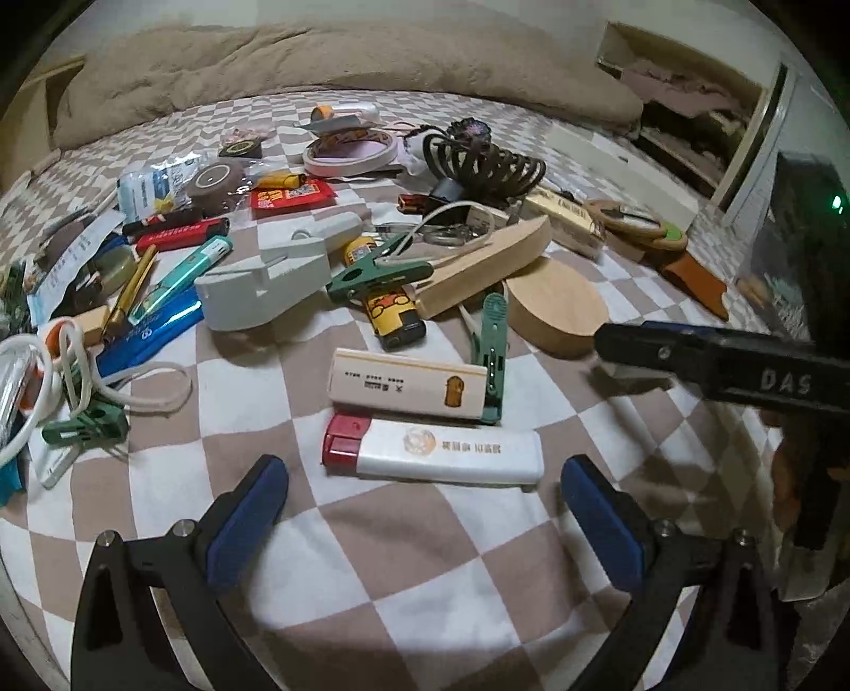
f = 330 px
(1) What width must the gripper clear to close on the red cap at 346,430?
Solution: 1.3 cm
